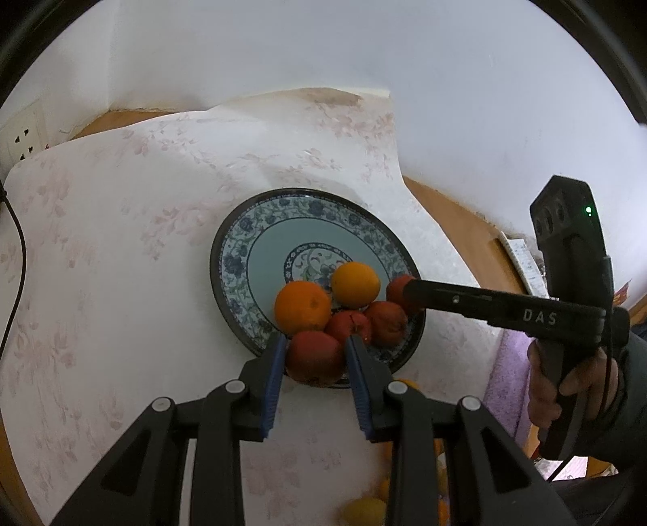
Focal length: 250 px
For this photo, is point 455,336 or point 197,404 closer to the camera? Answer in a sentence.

Point 197,404 is closer to the camera.

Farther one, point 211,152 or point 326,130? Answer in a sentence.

The more distant is point 326,130.

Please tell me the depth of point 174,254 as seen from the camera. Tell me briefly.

Looks like 16.7 cm.

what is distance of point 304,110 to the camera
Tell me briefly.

Close to 29.5 cm.

